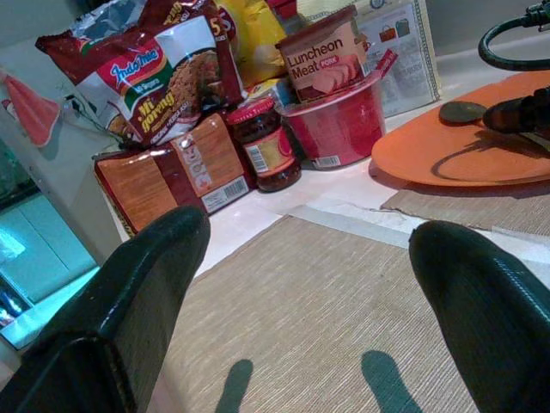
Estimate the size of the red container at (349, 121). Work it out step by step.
Real span ≈ 10.0 cm
Endpoints: (300, 142), (381, 109)
Span in the image = √((381 - 300)² + (142 - 109)²) = 87 px
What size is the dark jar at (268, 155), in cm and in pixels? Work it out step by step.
Real span ≈ 10.6 cm
Endpoints: (247, 105), (283, 188)
Span in the image = √((283 - 247)² + (188 - 105)²) = 90 px
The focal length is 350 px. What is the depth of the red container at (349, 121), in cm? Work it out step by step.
Depth = focal length · real span / span in the image = 350 · 10.0 / 87 = 40.2 cm
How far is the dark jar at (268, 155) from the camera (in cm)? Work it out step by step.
Depth = focal length · real span / span in the image = 350 · 10.6 / 90 = 41.2 cm
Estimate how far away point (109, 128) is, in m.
0.41
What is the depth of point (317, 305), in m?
0.23
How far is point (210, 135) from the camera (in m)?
0.42
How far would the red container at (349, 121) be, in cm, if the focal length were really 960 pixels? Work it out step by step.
Depth = focal length · real span / span in the image = 960 · 10.0 / 87 = 110.3 cm
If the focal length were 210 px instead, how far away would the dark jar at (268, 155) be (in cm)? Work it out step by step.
Depth = focal length · real span / span in the image = 210 · 10.6 / 90 = 24.7 cm
